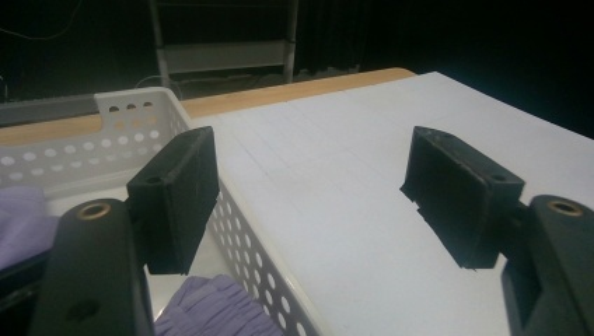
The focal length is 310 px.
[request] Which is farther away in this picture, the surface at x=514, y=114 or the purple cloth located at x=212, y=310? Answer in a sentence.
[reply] Between the purple cloth located at x=212, y=310 and the surface at x=514, y=114, the one that lies farther from the camera is the surface at x=514, y=114.
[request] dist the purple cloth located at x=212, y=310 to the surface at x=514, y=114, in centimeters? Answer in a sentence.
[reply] The actual distance between the purple cloth located at x=212, y=310 and the surface at x=514, y=114 is close to 62.2 centimeters.
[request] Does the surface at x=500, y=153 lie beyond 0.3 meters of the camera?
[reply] yes
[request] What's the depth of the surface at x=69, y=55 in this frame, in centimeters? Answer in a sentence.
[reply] The surface at x=69, y=55 appears at a camera distance of 132.0 centimeters.
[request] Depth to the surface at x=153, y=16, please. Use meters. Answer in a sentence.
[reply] From the viewpoint of this photo, the surface at x=153, y=16 is 1.386 meters away.
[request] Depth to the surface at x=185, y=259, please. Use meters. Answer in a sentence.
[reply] Along the camera's viewing axis, the surface at x=185, y=259 is 0.079 meters out.
